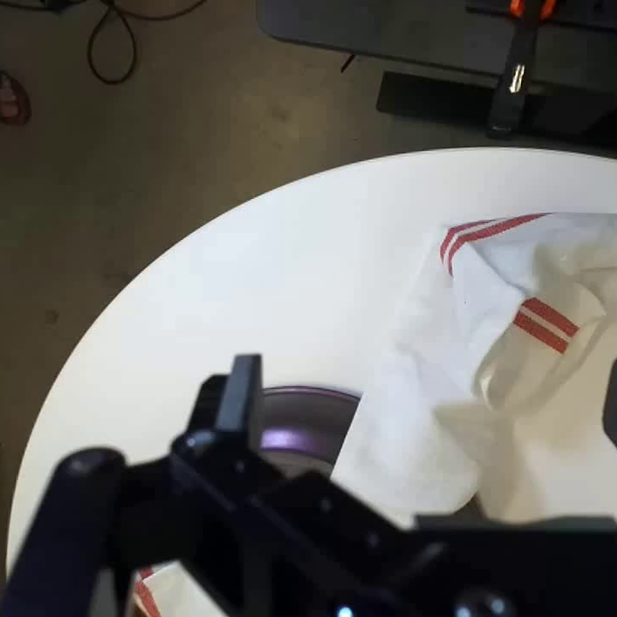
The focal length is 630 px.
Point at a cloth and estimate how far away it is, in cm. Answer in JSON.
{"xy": [497, 320], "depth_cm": 43.6}
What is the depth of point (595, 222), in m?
0.449
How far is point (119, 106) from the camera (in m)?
1.475
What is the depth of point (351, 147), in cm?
136.6
